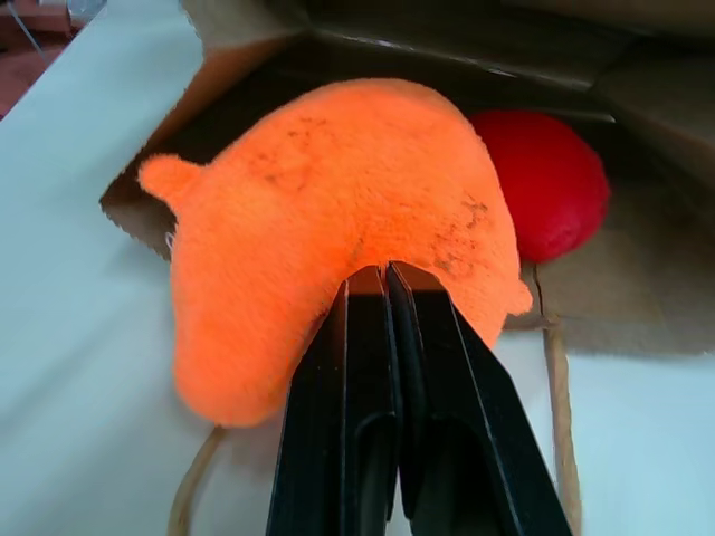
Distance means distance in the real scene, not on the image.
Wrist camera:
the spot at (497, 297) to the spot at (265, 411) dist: 0.06 m
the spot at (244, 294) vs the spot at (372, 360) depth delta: 0.03 m
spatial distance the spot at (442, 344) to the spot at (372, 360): 0.01 m
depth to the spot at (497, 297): 0.11 m
